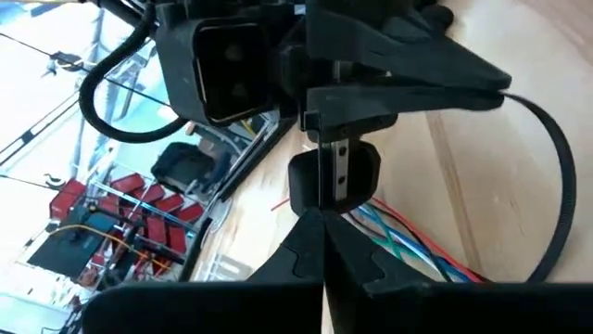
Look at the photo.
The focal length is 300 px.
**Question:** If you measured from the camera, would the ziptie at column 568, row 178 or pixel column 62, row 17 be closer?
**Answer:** ziptie at column 568, row 178

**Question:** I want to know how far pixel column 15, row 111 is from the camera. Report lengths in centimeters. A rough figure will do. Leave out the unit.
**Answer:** 291

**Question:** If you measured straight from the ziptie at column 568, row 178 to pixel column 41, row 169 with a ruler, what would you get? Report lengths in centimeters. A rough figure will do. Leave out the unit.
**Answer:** 387

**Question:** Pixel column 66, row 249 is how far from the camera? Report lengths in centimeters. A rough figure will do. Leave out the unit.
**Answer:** 249

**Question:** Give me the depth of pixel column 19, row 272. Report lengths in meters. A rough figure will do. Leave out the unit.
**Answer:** 2.56

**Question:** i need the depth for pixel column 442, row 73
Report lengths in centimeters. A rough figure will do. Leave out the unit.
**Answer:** 10

